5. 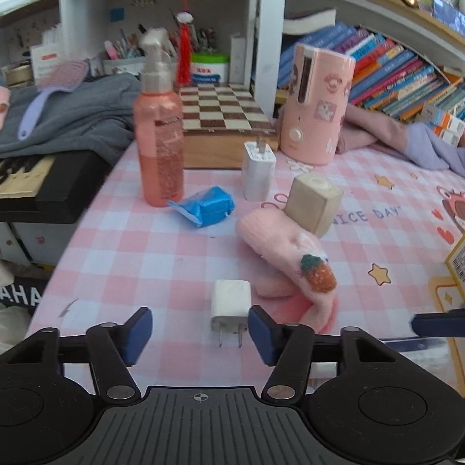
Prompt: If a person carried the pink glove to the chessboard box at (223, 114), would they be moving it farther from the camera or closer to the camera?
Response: farther

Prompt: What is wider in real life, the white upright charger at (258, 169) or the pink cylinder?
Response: pink cylinder

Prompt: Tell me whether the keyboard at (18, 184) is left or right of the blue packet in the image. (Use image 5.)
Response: left

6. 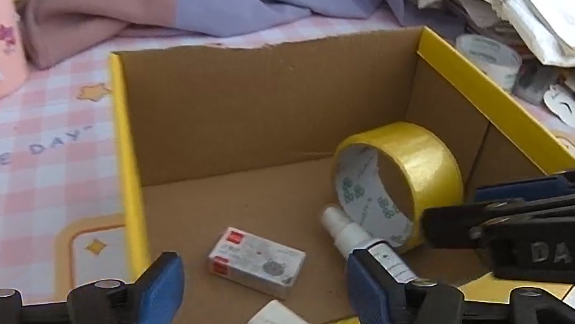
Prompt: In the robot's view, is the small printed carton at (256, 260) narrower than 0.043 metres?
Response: yes

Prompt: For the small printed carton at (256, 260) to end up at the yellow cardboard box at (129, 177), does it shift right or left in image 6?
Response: left

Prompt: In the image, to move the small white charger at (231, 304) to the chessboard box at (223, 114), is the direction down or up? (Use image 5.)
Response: up

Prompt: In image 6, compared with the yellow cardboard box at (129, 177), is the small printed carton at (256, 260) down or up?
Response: down

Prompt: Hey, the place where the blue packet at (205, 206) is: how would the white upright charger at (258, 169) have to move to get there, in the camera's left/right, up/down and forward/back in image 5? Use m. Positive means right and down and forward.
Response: [-0.052, 0.040, -0.017]

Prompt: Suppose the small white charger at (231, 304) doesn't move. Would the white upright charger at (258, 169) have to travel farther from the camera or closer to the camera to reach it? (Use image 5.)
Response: closer

